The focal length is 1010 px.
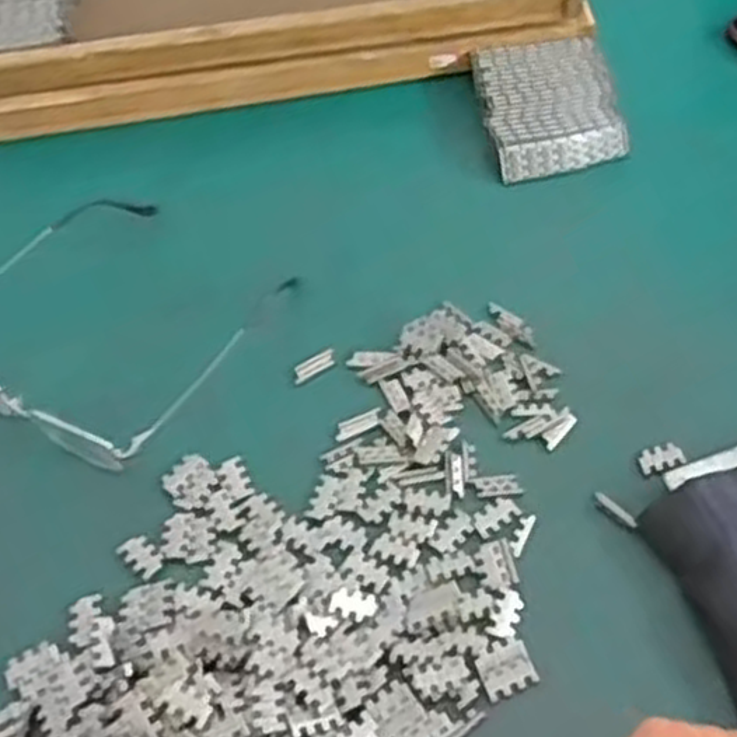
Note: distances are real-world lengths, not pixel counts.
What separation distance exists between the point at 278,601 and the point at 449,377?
135mm

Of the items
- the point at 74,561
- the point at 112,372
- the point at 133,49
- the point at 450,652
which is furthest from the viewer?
the point at 133,49

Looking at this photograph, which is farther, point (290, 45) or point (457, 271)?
point (290, 45)

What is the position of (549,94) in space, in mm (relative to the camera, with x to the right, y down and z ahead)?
(109, -166, 592)

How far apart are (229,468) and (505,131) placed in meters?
0.248

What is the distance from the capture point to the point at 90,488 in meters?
0.510

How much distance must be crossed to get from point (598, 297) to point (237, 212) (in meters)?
0.209

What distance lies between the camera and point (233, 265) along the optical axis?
571 mm

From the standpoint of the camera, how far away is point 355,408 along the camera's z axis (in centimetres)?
51.4

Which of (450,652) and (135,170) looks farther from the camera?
(135,170)

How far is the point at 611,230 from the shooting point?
56.1cm

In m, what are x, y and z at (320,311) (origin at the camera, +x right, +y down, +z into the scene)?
(-0.024, -0.031, 0.552)

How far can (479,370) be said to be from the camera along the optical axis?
515mm

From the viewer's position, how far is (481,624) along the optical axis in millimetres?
446

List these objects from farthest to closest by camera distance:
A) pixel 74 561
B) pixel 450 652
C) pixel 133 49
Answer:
1. pixel 133 49
2. pixel 74 561
3. pixel 450 652

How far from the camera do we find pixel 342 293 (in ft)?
1.827

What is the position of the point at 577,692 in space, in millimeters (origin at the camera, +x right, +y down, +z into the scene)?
(89, 136, 428)

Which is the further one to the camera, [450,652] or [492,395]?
[492,395]

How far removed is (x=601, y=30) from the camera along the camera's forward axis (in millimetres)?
654

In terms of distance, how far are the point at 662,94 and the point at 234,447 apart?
0.341 metres

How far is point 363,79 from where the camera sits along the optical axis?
62.5 cm

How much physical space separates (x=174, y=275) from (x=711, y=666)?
0.338 meters

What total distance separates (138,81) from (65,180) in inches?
2.78
